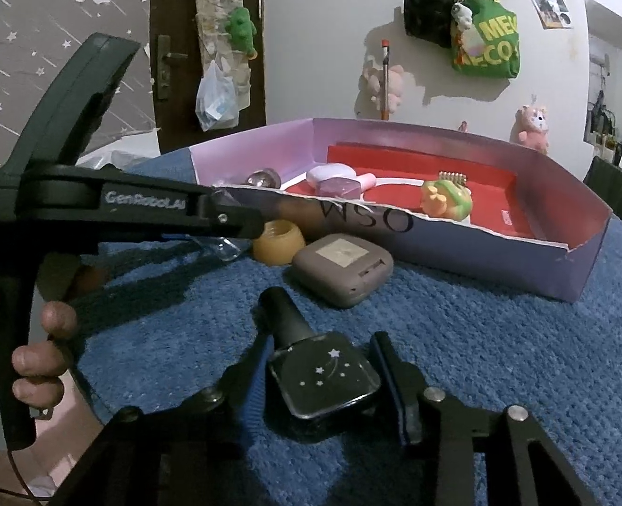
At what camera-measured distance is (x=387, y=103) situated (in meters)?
1.168

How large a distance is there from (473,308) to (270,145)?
0.930 feet

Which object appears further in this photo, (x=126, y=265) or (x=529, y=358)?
(x=126, y=265)

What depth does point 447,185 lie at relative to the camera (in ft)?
0.701

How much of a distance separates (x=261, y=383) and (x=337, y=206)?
115 millimetres

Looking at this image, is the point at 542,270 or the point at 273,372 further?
the point at 542,270

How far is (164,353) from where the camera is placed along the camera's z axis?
12.6 centimetres

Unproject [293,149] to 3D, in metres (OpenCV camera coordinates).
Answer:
(-0.023, -0.139, 0.372)

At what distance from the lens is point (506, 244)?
0.135 meters

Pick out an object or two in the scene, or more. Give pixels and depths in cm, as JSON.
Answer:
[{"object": "bottle", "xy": [320, 369], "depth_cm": 9.5}]

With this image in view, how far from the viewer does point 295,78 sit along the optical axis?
1.367 meters

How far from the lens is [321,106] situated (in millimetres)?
1406

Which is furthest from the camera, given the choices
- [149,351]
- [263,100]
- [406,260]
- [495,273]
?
[263,100]

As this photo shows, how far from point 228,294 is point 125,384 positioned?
80 mm

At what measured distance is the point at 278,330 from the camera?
0.402 ft

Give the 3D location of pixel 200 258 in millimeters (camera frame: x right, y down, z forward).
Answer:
(-81, 4, 201)

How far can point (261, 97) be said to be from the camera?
1435mm

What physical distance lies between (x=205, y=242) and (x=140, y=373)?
10.1 cm
